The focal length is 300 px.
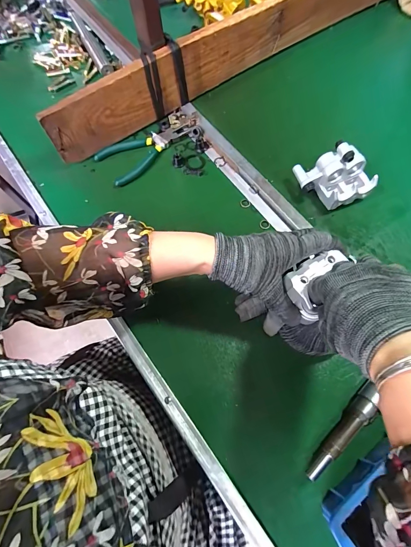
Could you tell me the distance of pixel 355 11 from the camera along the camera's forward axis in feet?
2.023

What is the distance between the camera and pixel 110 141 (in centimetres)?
49.7

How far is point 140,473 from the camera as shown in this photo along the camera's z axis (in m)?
0.280

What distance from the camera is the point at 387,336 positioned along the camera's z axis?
189 mm

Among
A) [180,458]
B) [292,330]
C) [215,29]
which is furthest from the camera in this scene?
[215,29]

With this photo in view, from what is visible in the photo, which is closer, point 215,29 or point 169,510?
point 169,510

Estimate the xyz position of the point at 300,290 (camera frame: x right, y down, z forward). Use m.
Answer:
(0.100, 0.019, 0.307)

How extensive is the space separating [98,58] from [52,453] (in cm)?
65.0

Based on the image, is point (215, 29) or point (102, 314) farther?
point (215, 29)

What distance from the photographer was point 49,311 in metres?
0.331

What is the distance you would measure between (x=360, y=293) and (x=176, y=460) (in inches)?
12.42

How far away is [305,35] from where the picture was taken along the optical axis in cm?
57.6

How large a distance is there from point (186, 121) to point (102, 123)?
13.3 centimetres

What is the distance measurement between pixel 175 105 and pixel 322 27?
34.7cm

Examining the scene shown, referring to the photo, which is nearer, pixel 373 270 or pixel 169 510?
pixel 373 270

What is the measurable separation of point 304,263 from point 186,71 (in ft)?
1.227

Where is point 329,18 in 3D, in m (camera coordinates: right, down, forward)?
(0.241, -0.491, 0.576)

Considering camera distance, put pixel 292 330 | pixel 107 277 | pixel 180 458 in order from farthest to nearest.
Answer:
pixel 180 458 → pixel 292 330 → pixel 107 277

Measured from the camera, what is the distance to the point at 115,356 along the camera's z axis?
0.485 meters

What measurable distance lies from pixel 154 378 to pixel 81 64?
1.900ft

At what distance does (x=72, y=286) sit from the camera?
301mm

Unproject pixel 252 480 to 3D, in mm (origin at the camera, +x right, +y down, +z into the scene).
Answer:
(53, 231, 327)

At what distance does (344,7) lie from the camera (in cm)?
57.3
